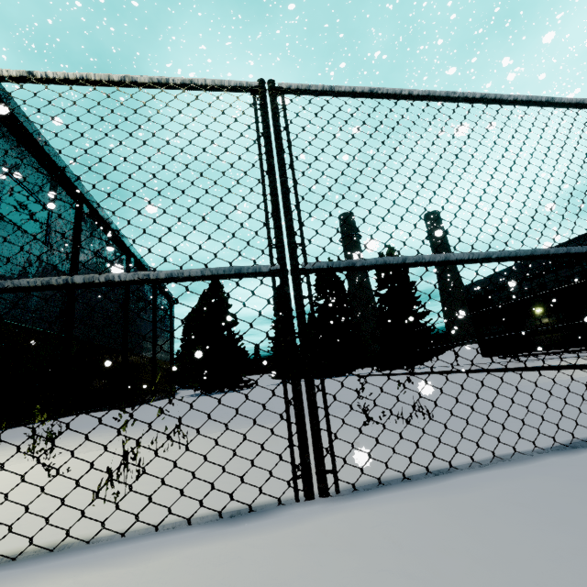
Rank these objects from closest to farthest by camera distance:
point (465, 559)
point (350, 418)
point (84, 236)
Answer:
point (465, 559), point (350, 418), point (84, 236)

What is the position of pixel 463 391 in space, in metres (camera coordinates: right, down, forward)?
(3.93, 2.25, 6.77)

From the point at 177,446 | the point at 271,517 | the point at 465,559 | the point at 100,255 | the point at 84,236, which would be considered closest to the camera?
the point at 465,559

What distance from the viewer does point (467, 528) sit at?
1.18 metres

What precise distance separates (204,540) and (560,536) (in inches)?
55.8

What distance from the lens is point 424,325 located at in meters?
28.6

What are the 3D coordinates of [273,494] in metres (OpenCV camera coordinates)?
(-0.12, 1.22, 1.77)

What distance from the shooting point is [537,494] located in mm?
1377

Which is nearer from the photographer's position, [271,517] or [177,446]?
[271,517]

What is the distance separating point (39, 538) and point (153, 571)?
2.97ft

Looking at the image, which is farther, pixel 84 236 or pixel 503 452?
pixel 84 236

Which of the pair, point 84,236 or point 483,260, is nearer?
point 483,260

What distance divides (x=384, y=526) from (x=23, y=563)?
5.32 feet

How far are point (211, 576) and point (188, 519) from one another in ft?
1.62

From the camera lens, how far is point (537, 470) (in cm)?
165

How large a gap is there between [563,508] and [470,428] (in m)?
1.56

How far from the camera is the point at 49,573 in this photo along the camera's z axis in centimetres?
121

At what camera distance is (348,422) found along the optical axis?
12.3 feet

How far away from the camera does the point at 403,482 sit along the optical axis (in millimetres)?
1694

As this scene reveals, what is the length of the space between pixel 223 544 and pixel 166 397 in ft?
153

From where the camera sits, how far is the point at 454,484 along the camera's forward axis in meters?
1.59

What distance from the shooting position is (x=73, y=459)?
3545 mm

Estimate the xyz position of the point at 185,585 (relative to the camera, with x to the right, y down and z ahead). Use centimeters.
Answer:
(-39, 106, 106)
